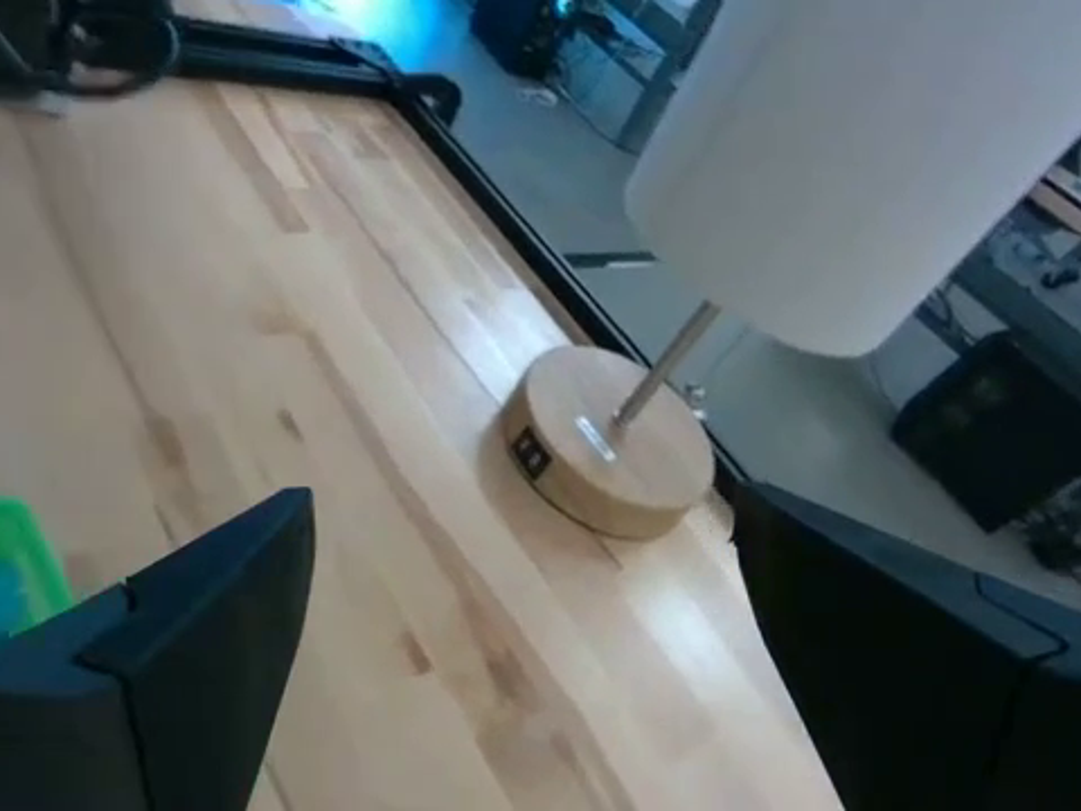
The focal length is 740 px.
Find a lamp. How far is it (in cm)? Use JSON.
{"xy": [870, 120], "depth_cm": 27.8}
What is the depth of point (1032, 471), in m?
2.35
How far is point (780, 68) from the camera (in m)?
0.29
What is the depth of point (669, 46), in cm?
331.0
